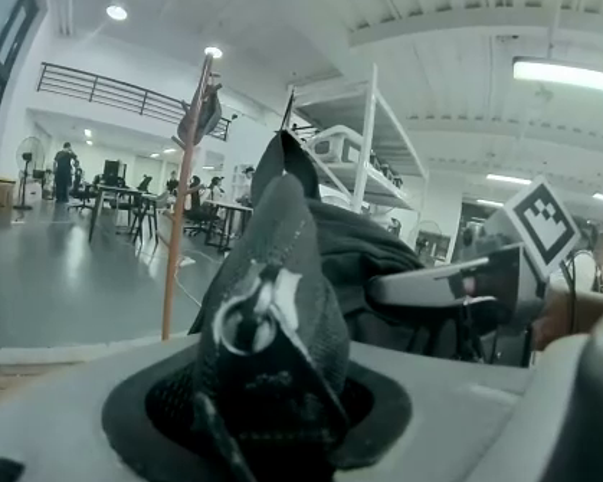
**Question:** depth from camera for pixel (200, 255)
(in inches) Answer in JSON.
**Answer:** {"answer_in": 108.0}

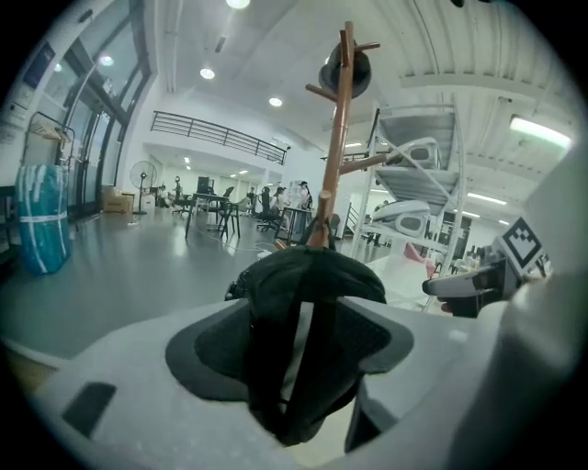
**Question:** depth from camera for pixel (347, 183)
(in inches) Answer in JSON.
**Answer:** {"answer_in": 175.4}

